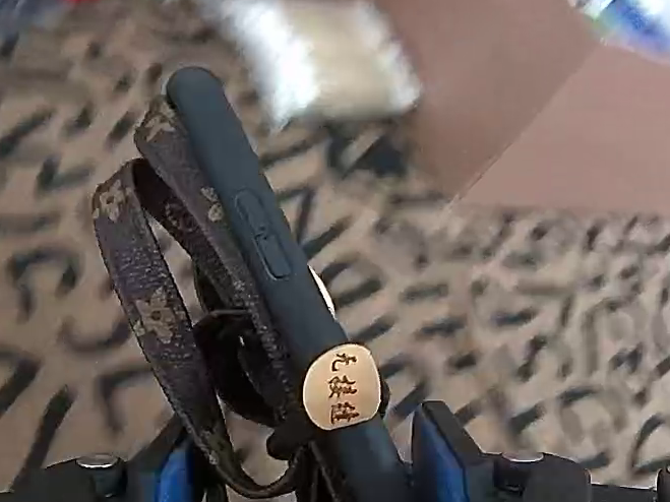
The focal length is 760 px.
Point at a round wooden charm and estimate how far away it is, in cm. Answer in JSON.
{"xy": [341, 385], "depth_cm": 12.0}
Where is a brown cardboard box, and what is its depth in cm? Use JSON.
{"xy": [527, 48], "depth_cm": 30.7}
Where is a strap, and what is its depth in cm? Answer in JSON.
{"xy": [155, 309], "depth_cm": 13.3}
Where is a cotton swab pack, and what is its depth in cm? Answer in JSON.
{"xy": [326, 57], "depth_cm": 34.7}
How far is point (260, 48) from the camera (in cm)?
34.0
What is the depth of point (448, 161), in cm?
35.4
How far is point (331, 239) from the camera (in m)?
0.31
